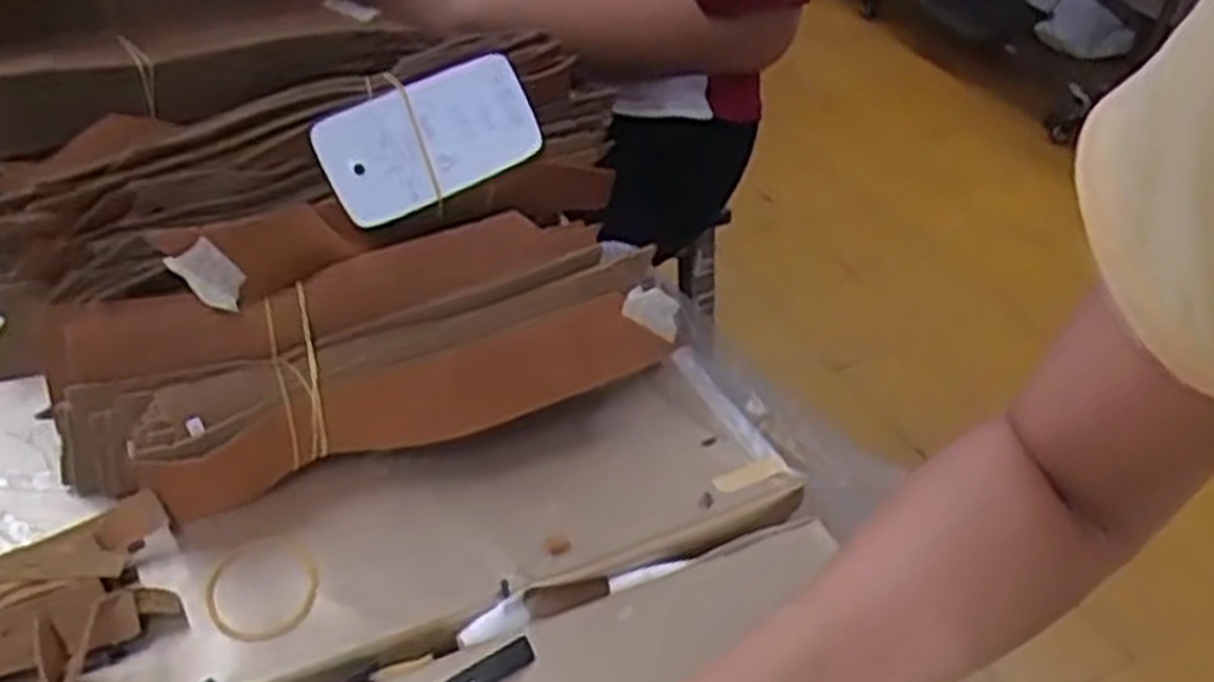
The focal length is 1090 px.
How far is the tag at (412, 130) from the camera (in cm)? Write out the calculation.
Edge pixels: (329, 184), (526, 94)
Real span ≈ 10.2 cm
Span in the image = √((526 − 329)² + (184 − 94)²) = 217 px
Distance = focal length × real span ÷ span in the image = 1090 × 10.2 ÷ 217 = 51.2 cm
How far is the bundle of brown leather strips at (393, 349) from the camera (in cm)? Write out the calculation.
Edge pixels: (51, 393), (649, 265)
Real span ≈ 27.3 cm
Span in the image = √((649 − 51)² + (393 − 265)²) = 612 px
Distance = focal length × real span ÷ span in the image = 1090 × 27.3 ÷ 612 = 48.6 cm
